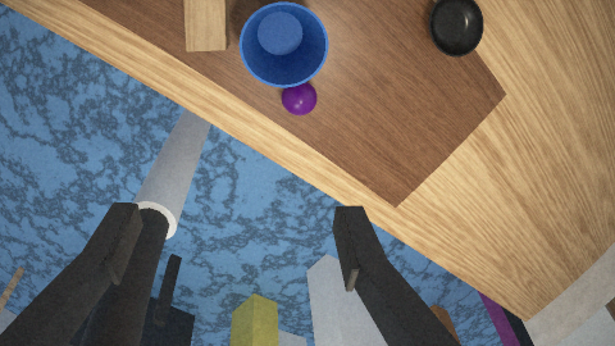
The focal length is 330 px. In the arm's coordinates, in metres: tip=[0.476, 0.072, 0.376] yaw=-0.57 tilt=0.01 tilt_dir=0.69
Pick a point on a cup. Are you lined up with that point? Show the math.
Cup: pixel (283, 44)
Spot straight below the gripper: (255, 52)
Error right in the image: about 0.035 m
Error up in the image: about 0.003 m
Image right, in the arm's axes = (cos(yaw), sin(yaw)) = (cos(-0.57), sin(-0.57)) = (0.842, -0.540)
Image up, in the arm's axes = (-sin(yaw), cos(yaw)) = (0.540, 0.842)
Move = error right * image right + error up * image up = 0.035 * (0.842, -0.540) + 0.003 * (0.540, 0.842) = (0.031, -0.016) m
Target = tip + move = (0.476, 0.072) + (0.031, -0.016) = (0.507, 0.056) m
Length of the move = sqrt(0.031^2 + (-0.016)^2) = 0.035 m
Lined up (within 0.02 m)? 0.035 >= 0.02, so no
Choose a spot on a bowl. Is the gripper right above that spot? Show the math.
Bowl: pixel (456, 24)
Spot straight below the gripper: (255, 52)
Error right in the image: about 0.280 m
Error up in the image: about 0.057 m
Image right, in the arm's axes = (cos(yaw), sin(yaw)) = (cos(-0.57), sin(-0.57)) = (0.842, -0.540)
Image up, in the arm's axes = (-sin(yaw), cos(yaw)) = (0.540, 0.842)
Move = error right * image right + error up * image up = 0.280 * (0.842, -0.540) + 0.057 * (0.540, 0.842) = (0.267, -0.103) m
Target = tip + move = (0.476, 0.072) + (0.267, -0.103) = (0.743, -0.031) m
Length of the move = sqrt(0.267^2 + (-0.103)^2) = 0.286 m
Lined up (within 0.02 m)? 0.286 >= 0.02, so no
